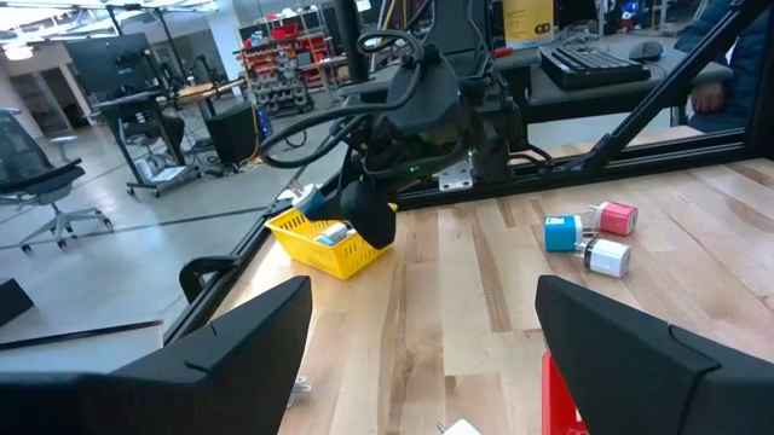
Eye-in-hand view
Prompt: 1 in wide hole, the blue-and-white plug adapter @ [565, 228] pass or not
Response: No.

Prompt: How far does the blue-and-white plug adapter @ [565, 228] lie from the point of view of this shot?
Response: Roughly 0.413 m from the viewpoint.

